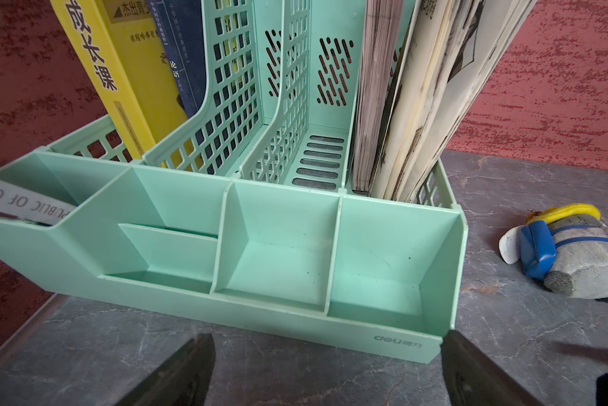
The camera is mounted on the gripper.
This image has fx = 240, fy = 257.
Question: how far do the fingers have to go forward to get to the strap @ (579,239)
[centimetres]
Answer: 10.6 cm

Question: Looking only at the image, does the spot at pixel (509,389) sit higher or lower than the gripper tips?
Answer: lower

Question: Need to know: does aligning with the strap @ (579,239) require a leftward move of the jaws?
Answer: nope

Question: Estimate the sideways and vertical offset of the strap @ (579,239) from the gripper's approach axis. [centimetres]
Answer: right: 21.6 cm, down: 2.4 cm

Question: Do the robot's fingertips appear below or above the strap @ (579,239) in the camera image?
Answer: below

